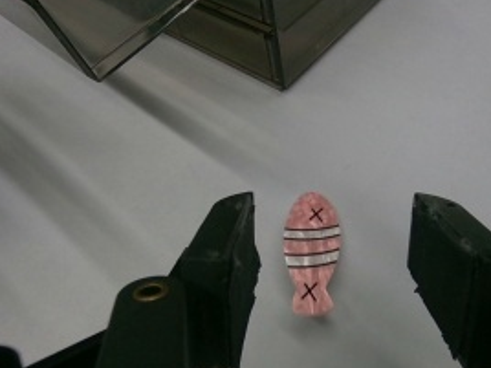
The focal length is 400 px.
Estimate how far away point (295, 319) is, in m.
0.148
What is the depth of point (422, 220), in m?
0.084
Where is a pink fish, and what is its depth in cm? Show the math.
Pixel: (312, 226)
Edge pixels: (284, 254), (338, 254)
Size in pixels = 338 - 284 = 54 px
Physical size ≈ 2.1 cm
Distance = focal length * physical size / size in pixels = 400 * 2.1 / 54 = 15.6 cm
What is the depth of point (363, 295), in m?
0.150
